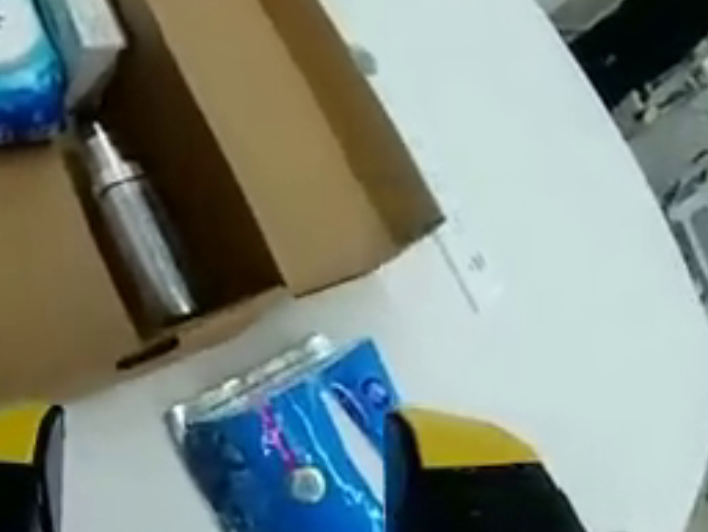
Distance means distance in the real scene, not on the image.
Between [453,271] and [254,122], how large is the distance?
0.789ft

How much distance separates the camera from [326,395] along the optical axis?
289mm

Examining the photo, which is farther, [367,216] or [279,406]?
[367,216]

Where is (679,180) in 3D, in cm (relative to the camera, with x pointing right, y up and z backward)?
(148.5, 29.4, -231.3)

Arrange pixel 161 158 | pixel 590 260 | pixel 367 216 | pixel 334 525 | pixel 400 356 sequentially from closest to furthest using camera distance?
pixel 334 525
pixel 161 158
pixel 367 216
pixel 400 356
pixel 590 260

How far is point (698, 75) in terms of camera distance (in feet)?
8.111

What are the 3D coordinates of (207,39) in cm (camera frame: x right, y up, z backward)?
(-8.0, 12.7, -30.2)

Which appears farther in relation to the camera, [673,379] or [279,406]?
[673,379]

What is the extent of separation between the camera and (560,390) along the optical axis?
0.531m

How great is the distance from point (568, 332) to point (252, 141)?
0.416 meters

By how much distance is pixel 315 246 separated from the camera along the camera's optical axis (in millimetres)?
301

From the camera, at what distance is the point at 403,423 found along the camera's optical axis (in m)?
0.110

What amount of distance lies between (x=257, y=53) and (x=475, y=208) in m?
0.271

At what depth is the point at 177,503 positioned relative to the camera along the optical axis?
0.918ft

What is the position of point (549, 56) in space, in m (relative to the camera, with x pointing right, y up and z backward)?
(0.323, 0.309, -0.845)

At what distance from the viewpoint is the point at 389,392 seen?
1.031 feet

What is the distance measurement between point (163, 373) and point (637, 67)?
2.675 metres

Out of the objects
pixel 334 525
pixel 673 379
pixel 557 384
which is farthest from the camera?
pixel 673 379

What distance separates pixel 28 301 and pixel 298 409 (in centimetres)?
14.5

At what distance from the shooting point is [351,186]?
380 millimetres

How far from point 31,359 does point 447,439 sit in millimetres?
228

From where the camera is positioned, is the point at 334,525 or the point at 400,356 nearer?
the point at 334,525

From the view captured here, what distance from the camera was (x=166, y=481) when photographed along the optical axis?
280 mm
